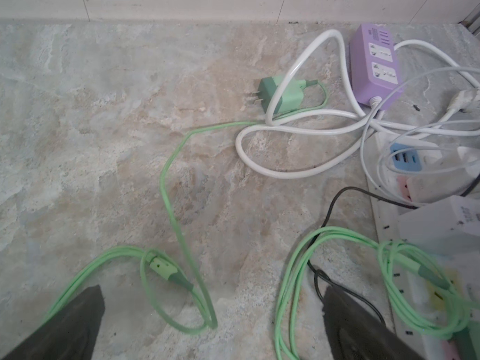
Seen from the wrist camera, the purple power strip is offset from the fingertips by 239 millimetres to the right.
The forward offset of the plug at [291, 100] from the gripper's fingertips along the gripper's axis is 236 millimetres.
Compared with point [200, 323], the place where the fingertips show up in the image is higher.
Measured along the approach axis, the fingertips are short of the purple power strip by 296 millimetres.
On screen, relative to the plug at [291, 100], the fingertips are lower.
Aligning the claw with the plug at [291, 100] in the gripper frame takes 104 millimetres to the right and 24 millimetres up.
